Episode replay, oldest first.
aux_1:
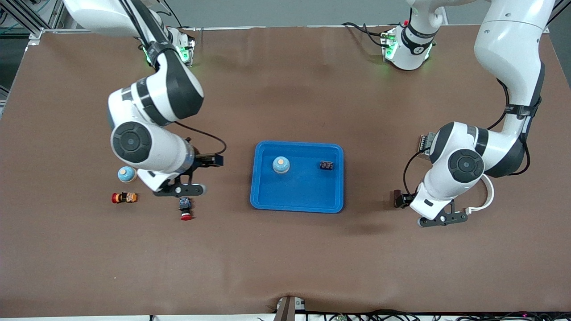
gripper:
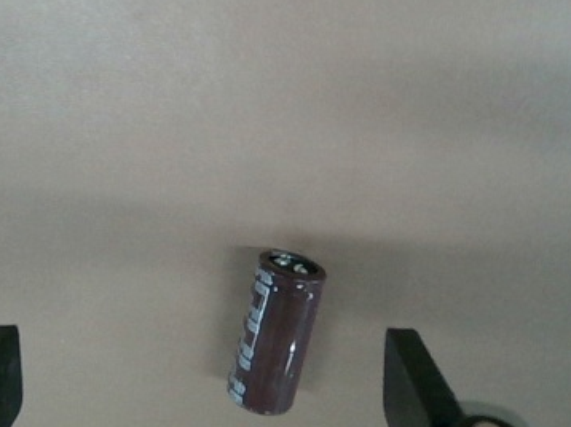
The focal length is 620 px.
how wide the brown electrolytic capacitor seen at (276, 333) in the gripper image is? Probably around 2.7cm.
